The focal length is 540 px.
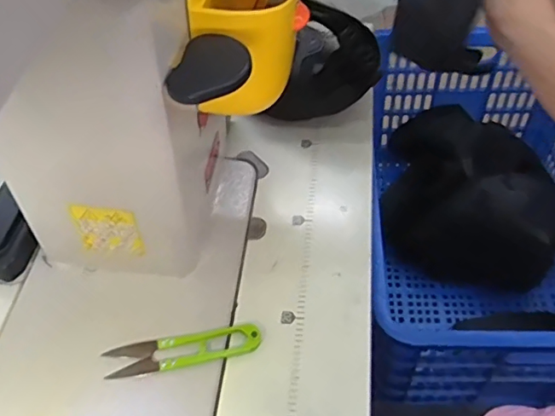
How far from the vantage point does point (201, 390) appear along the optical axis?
40.3cm

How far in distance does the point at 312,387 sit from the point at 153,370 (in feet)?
0.401

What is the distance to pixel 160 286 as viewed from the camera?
0.462m

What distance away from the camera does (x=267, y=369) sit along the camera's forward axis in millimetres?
419

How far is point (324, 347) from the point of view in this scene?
1.385 ft

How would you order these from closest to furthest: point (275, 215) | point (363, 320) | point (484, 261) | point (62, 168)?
point (62, 168)
point (363, 320)
point (275, 215)
point (484, 261)

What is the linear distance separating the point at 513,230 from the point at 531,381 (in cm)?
26.5

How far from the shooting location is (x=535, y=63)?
0.413 metres

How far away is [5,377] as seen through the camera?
0.406 m

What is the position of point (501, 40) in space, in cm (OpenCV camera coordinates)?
(18.2, -13.6, 42.9)

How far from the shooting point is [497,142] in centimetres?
96.6

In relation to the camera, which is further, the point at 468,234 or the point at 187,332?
the point at 468,234

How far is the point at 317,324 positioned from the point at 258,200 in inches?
5.60

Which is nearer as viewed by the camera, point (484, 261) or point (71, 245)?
point (71, 245)

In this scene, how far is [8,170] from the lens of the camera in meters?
0.375

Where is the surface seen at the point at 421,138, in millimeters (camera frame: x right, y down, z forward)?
(278, -134, 1022)

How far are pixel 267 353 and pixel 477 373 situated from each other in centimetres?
37.8

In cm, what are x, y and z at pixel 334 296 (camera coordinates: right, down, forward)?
(4.8, 7.4, 44.9)

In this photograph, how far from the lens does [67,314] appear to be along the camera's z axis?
44.6cm

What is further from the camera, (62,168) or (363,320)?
(363,320)

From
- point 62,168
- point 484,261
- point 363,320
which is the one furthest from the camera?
point 484,261

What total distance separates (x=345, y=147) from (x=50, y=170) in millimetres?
296

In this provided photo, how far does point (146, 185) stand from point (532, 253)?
2.294 feet
